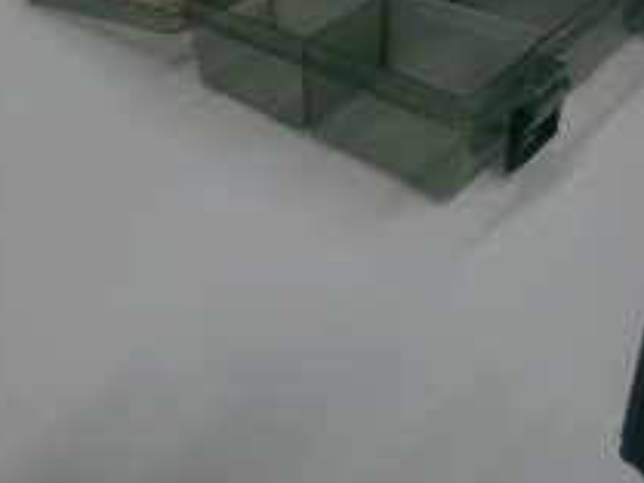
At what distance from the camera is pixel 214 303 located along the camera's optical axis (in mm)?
211

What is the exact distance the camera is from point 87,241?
230 millimetres

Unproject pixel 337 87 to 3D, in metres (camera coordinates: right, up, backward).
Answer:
(0.004, 0.054, -0.242)

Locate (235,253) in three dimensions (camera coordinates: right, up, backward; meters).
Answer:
(-0.030, -0.004, -0.226)

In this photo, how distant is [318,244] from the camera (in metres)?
0.228

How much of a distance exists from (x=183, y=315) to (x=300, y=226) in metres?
0.053

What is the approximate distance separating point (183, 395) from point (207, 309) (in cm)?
3.2

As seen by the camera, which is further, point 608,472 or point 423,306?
point 423,306

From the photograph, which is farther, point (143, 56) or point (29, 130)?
point (143, 56)

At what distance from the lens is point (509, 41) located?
241 millimetres

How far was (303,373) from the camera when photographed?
0.630ft

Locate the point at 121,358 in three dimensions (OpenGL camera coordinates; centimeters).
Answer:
(-6.1, -3.6, -19.6)

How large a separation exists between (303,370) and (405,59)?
0.139 meters

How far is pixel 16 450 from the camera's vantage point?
17.4cm

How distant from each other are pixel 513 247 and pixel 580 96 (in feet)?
0.300

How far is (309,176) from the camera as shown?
252mm

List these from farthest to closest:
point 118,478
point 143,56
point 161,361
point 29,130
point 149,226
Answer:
point 143,56 → point 29,130 → point 149,226 → point 161,361 → point 118,478

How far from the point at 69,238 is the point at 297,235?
8.2 centimetres

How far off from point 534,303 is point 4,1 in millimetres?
318

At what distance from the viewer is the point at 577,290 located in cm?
21.3

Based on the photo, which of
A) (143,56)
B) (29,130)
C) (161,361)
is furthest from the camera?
(143,56)

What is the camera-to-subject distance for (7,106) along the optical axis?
28.9 centimetres

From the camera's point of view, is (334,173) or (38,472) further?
(334,173)
